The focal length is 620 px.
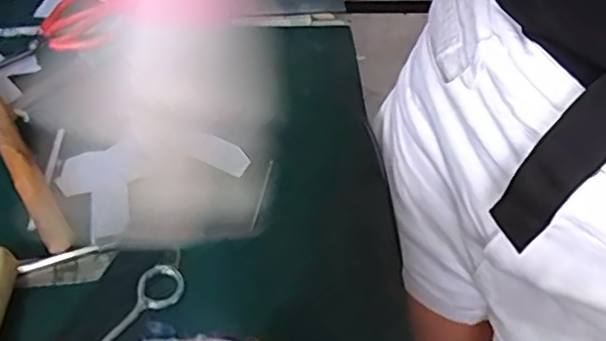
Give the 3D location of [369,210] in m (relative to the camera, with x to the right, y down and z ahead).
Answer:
(0.060, 0.034, 0.554)

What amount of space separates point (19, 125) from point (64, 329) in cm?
20.5

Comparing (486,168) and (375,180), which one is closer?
(486,168)

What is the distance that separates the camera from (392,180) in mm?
540

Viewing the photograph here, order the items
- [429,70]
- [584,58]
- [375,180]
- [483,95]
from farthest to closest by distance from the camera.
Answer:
[375,180] > [429,70] > [483,95] > [584,58]

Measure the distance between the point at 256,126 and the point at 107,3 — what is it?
18.76 inches

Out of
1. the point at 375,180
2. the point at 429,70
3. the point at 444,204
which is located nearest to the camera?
the point at 429,70

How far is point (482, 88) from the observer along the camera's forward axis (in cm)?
38.5

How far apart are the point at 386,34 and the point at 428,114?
1285mm

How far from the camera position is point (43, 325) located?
452 millimetres

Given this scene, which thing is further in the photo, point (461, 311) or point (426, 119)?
point (461, 311)

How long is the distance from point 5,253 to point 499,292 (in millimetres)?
355

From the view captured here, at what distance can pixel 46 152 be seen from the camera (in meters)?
0.537

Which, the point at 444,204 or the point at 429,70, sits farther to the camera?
the point at 444,204

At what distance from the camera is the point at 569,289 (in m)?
0.396

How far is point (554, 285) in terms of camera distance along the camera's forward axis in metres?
0.399

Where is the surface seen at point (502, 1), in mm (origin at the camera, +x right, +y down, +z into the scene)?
(122, -103, 365)

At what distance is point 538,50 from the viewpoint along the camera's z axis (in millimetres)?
341

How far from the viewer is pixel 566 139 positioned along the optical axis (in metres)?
0.319

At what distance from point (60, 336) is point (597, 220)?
0.356 m

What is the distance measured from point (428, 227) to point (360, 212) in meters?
0.061

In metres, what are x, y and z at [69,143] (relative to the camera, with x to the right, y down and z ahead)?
(-0.208, -0.026, 0.553)

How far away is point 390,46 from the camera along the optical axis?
168.8cm
